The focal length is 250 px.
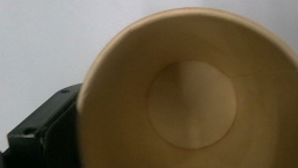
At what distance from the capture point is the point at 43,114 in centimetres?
7.2

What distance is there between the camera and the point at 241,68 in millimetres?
113

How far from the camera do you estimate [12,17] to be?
0.170 metres

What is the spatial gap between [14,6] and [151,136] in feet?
0.406

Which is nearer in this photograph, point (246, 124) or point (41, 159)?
point (41, 159)

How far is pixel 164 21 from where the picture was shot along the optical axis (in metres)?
0.065

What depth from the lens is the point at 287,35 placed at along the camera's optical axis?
141 mm

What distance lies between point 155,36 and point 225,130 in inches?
3.66

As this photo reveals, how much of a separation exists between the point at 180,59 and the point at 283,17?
2.59 inches

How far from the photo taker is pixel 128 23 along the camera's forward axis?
0.157 m

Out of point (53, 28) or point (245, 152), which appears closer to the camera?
point (245, 152)

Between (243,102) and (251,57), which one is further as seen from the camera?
(243,102)

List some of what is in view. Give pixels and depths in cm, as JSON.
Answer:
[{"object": "cup", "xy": [200, 121], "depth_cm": 14.9}]

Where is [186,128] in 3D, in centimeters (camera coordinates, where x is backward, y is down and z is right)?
(-15.0, 2.6, 2.2)

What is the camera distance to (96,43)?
161 mm

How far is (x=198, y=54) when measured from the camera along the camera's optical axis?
0.387 feet

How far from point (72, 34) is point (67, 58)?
0.62 inches

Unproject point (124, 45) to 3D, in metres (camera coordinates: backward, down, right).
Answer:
(-0.068, -0.010, -0.006)
